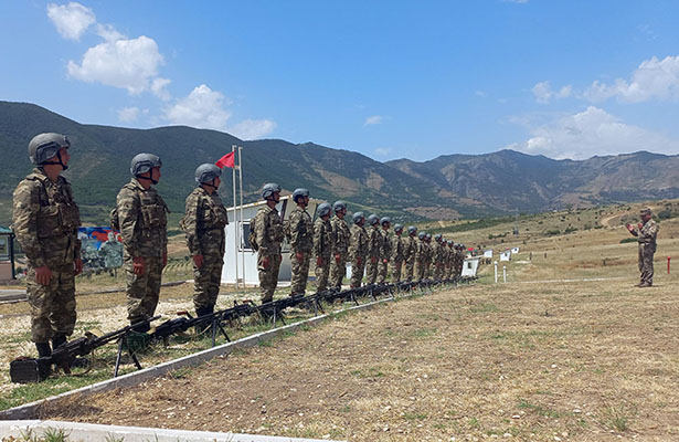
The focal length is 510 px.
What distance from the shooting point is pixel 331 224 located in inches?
501

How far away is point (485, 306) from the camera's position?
480 inches

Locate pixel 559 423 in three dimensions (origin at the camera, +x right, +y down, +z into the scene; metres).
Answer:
(1.72, 1.59, 4.00)

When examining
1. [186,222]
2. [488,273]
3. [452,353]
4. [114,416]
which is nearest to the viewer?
[114,416]

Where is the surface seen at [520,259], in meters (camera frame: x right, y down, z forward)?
(13.27, 2.79, 37.41)

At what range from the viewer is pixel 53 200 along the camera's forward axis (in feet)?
19.1

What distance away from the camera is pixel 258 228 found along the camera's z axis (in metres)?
9.65

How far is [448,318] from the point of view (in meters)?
10.2

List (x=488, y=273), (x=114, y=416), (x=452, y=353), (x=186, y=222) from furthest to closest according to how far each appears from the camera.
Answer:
(x=488, y=273) > (x=186, y=222) > (x=452, y=353) > (x=114, y=416)

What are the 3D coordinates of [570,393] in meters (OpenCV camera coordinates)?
(2.16, 1.61, 4.77)

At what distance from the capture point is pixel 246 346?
23.4 ft

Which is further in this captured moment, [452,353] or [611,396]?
[452,353]

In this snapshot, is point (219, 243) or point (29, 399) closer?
point (29, 399)

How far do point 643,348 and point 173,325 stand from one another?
6166 millimetres

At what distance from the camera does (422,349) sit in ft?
22.9

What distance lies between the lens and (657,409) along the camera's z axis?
14.0ft

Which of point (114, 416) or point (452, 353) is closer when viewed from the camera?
point (114, 416)

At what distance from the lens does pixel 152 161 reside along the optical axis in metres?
7.19

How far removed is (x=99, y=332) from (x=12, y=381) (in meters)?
3.62

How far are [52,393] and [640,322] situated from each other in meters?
8.81

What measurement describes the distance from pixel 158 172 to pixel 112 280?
20.9 metres

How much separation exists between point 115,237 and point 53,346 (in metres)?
25.1

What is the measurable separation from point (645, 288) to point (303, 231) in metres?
10.8
